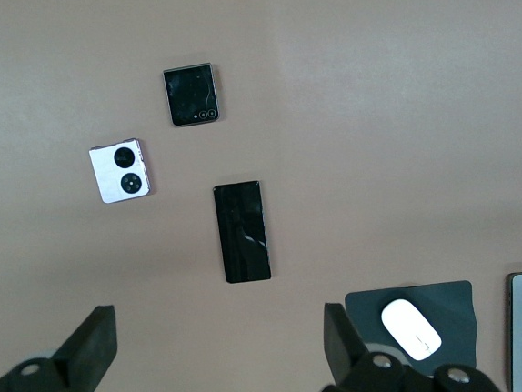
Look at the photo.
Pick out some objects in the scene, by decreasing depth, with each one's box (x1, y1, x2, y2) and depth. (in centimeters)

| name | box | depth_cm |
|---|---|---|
| dark mouse pad | [345, 281, 477, 376] | 56.6 |
| white computer mouse | [381, 299, 442, 361] | 55.0 |
| black smartphone | [214, 181, 271, 283] | 54.8 |
| white folded flip phone | [89, 138, 150, 204] | 53.2 |
| black smartphone | [164, 64, 219, 126] | 52.0 |

